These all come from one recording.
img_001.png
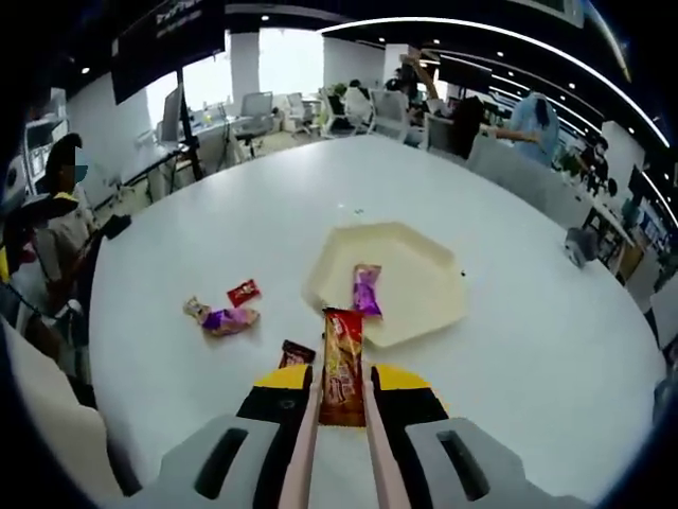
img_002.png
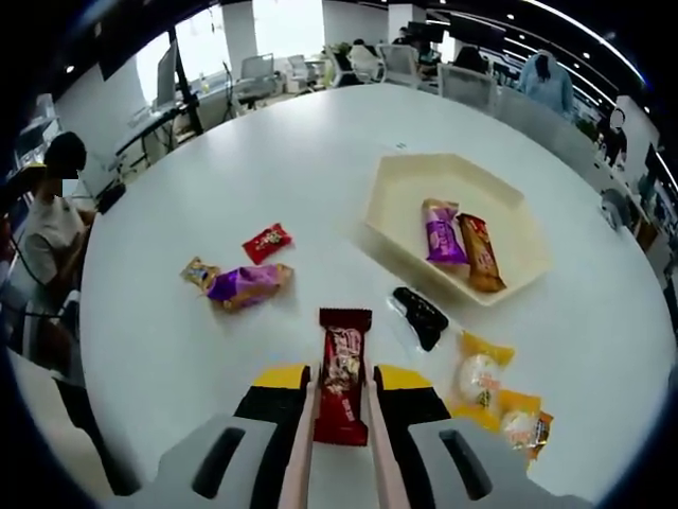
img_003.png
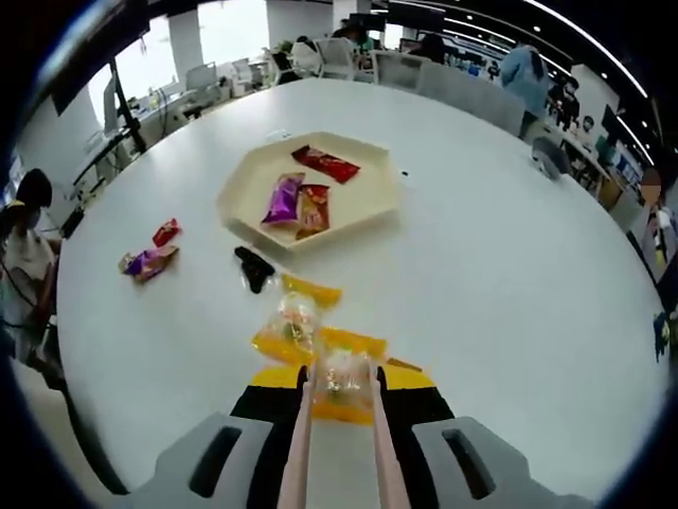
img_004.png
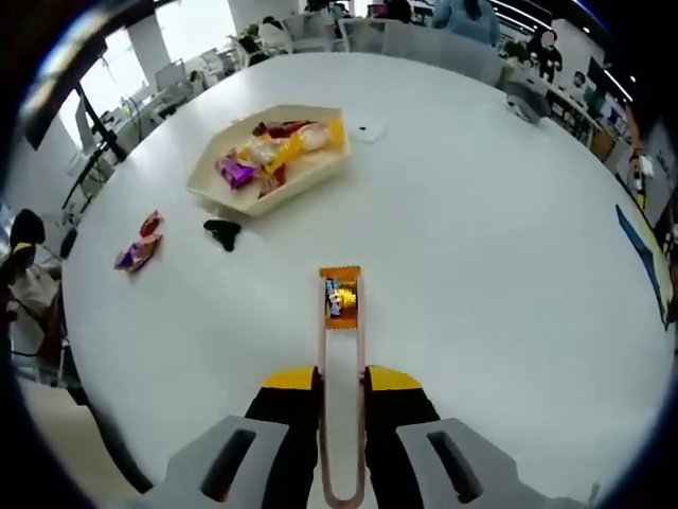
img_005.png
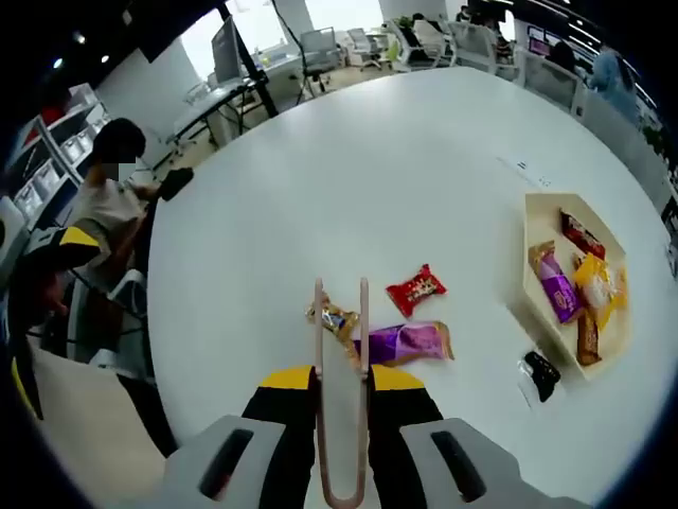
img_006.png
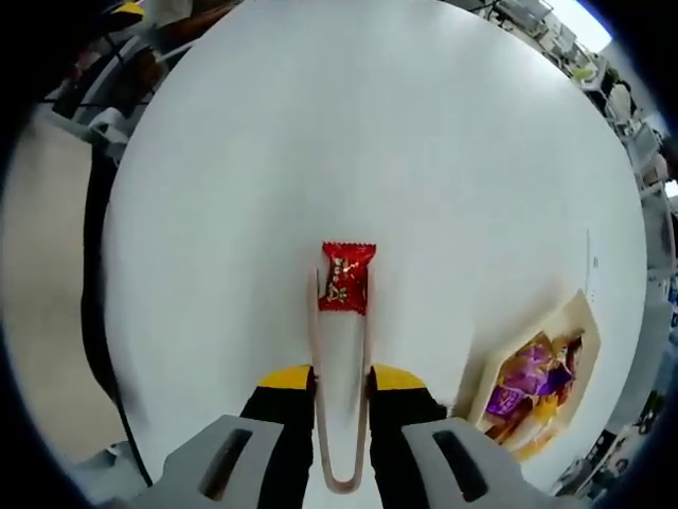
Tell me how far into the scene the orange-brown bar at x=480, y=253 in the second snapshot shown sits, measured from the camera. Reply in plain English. The orange-brown bar at x=480, y=253 in the second snapshot shown is at a depth of 172 mm.
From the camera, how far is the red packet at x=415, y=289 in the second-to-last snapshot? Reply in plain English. The range from the camera to the red packet at x=415, y=289 in the second-to-last snapshot is 174 mm.
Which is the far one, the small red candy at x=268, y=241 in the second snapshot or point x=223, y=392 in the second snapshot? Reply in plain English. Comparing point x=223, y=392 in the second snapshot and the small red candy at x=268, y=241 in the second snapshot, the more distant object is the small red candy at x=268, y=241 in the second snapshot.
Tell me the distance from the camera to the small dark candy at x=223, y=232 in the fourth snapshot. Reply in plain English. The distance between the lens and the small dark candy at x=223, y=232 in the fourth snapshot is 204 mm.
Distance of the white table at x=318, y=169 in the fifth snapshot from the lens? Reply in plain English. From where the picture was taken, the white table at x=318, y=169 in the fifth snapshot is about 293 mm away.
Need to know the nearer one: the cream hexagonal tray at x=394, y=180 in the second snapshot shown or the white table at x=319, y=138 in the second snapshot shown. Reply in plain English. Between the cream hexagonal tray at x=394, y=180 in the second snapshot shown and the white table at x=319, y=138 in the second snapshot shown, the one more in the foreground is the cream hexagonal tray.
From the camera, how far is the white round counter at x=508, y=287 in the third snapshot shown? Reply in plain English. Along the camera's viewing axis, the white round counter at x=508, y=287 in the third snapshot shown is 190 mm out.
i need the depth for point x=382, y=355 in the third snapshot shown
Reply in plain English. Measured from the camera, point x=382, y=355 in the third snapshot shown is 155 mm away.
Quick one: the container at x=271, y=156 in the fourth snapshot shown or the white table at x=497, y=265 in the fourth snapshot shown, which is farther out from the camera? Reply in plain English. Comparing how far the white table at x=497, y=265 in the fourth snapshot shown and the container at x=271, y=156 in the fourth snapshot shown are from the camera, the farther is the container.
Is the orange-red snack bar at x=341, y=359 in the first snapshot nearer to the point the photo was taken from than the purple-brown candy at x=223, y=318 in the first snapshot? yes
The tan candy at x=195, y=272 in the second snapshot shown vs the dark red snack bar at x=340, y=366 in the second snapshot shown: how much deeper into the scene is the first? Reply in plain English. The extra depth of the tan candy at x=195, y=272 in the second snapshot shown over the dark red snack bar at x=340, y=366 in the second snapshot shown is 56 mm.
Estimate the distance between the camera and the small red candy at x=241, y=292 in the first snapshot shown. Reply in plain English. The small red candy at x=241, y=292 in the first snapshot shown sits 273 mm from the camera.
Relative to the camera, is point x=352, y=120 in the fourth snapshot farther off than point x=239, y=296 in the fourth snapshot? yes
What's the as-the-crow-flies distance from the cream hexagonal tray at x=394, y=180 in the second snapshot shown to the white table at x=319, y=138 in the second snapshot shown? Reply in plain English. Between the cream hexagonal tray at x=394, y=180 in the second snapshot shown and the white table at x=319, y=138 in the second snapshot shown, the distance is 184 mm.
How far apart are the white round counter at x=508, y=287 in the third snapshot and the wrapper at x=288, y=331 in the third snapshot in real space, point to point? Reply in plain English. The estimated distance from the wrapper at x=288, y=331 in the third snapshot to the white round counter at x=508, y=287 in the third snapshot is 220 mm.
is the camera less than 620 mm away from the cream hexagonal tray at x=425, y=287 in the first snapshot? yes
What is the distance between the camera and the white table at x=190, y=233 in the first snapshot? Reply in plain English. The depth of the white table at x=190, y=233 in the first snapshot is 376 mm.
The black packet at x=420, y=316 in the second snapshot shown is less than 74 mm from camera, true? no
